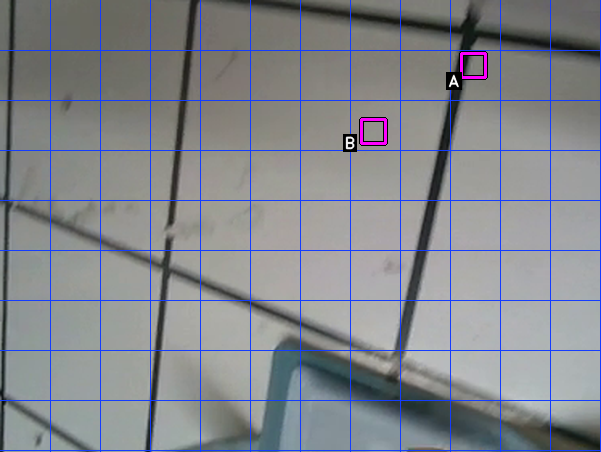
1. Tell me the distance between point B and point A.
~35 mm
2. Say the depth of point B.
~191 mm
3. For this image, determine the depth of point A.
~171 mm
